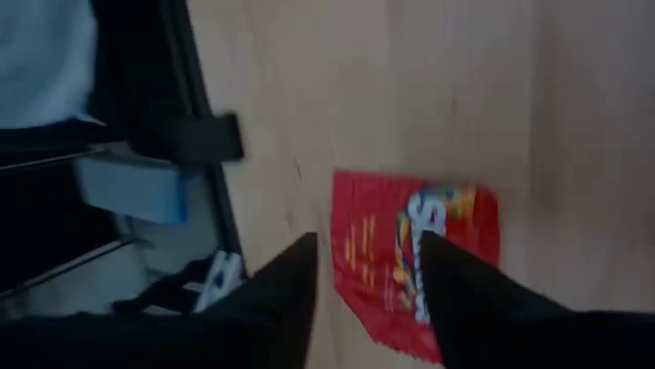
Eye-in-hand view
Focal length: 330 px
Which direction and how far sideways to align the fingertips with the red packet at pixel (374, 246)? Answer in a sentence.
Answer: Relative to the jaws, the side-to-side position of the red packet at pixel (374, 246) is 0.7 centimetres to the right.
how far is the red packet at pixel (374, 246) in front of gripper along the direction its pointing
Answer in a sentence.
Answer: The remaining forward travel before the fingers are even with the red packet at pixel (374, 246) is 2.6 centimetres.
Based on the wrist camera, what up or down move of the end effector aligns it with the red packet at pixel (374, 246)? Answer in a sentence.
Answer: According to the wrist camera, the red packet at pixel (374, 246) sits relative to the claw's center line at 1.7 centimetres down.
